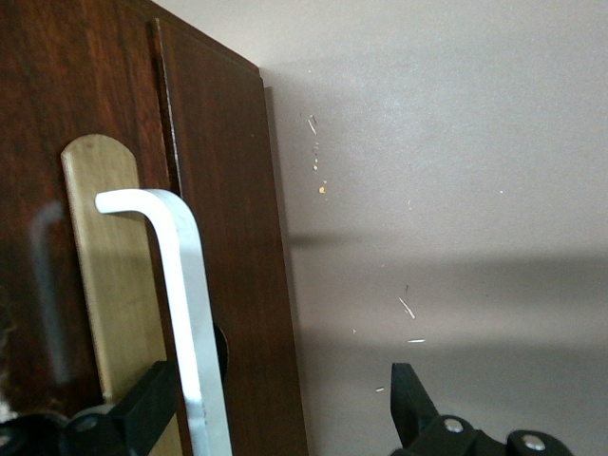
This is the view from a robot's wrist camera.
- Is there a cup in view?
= No, there is no cup in view.
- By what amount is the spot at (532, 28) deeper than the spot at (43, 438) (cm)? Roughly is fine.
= 10
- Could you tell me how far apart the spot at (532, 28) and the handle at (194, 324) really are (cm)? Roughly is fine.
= 24
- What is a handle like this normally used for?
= It is normally used for pulling a door or drawer open or closed.
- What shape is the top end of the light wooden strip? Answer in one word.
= Rounded
